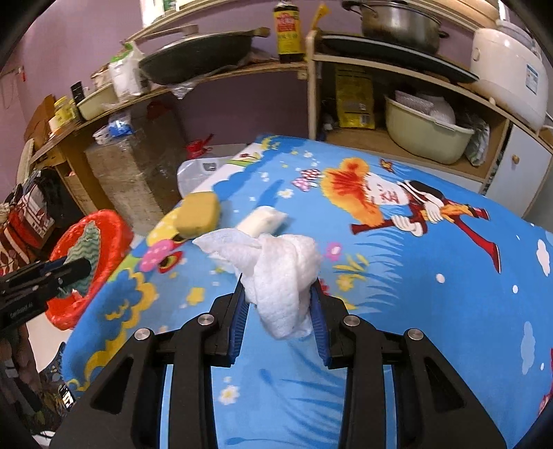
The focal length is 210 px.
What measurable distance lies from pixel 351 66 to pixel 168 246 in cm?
60.3

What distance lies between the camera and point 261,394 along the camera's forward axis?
0.141m

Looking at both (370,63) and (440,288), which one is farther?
(370,63)

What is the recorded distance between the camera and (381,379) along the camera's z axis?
44mm

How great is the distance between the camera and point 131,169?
2.078ft

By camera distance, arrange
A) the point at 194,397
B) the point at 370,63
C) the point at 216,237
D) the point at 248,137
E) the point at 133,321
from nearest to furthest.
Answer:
the point at 194,397, the point at 216,237, the point at 133,321, the point at 370,63, the point at 248,137

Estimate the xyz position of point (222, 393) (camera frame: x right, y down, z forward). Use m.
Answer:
(-0.049, 0.145, 0.141)

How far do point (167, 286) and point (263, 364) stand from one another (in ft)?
0.458

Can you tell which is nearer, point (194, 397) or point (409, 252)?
point (194, 397)

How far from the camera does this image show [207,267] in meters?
0.234

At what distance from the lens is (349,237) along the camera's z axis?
25.0 centimetres

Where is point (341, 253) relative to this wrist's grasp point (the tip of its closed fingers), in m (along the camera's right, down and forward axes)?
(0.071, -0.008, 0.106)

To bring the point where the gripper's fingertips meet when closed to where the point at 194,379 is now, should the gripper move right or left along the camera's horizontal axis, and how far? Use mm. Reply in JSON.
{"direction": "left", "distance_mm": 24}

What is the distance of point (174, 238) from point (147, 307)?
104 mm

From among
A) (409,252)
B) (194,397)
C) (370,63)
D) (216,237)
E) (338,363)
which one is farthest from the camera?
(370,63)

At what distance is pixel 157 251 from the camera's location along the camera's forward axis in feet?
0.828

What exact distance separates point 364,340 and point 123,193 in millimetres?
990

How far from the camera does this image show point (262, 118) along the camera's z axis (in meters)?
0.731

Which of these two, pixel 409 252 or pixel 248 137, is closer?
pixel 409 252

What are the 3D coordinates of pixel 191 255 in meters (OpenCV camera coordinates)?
(-0.107, 0.033, 0.246)

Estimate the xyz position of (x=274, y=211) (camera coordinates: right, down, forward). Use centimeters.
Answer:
(-0.4, -2.0, 24.9)

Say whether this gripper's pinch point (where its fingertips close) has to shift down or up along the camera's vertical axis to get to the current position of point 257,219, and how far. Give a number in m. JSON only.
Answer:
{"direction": "up", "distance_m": 0.046}

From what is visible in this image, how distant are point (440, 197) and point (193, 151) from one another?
778 mm

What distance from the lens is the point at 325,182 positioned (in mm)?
325

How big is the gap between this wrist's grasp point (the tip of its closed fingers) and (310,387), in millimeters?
104

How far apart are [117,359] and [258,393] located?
0.143 meters

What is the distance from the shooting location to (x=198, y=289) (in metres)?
0.215
